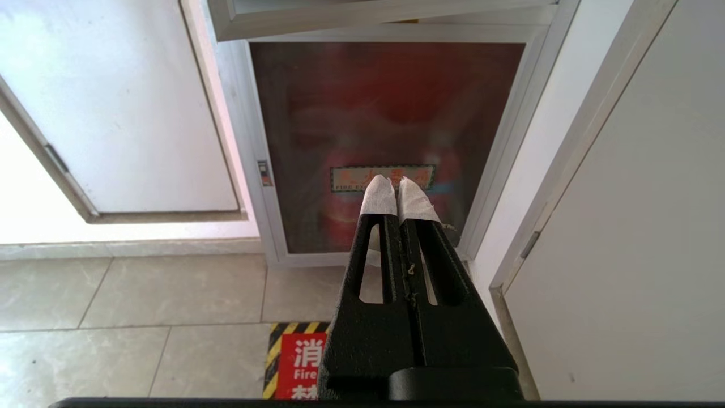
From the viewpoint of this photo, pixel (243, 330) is 124.3 cm away.
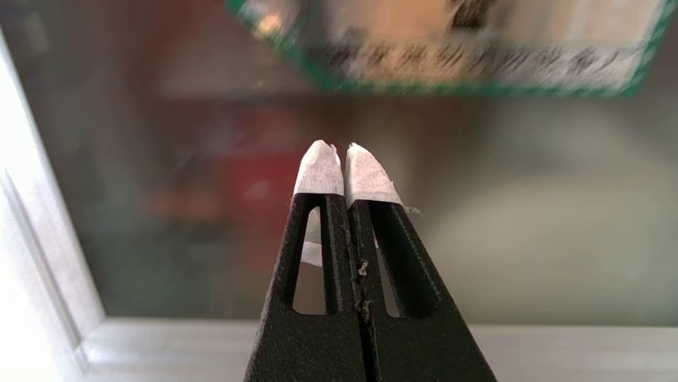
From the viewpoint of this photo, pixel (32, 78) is 31.5 cm away.
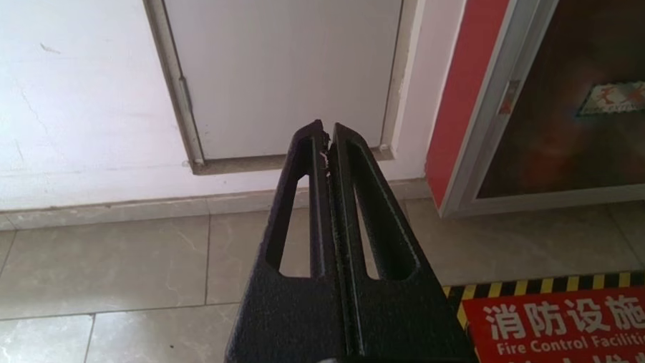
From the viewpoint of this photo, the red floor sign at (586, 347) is 121.6 cm away.
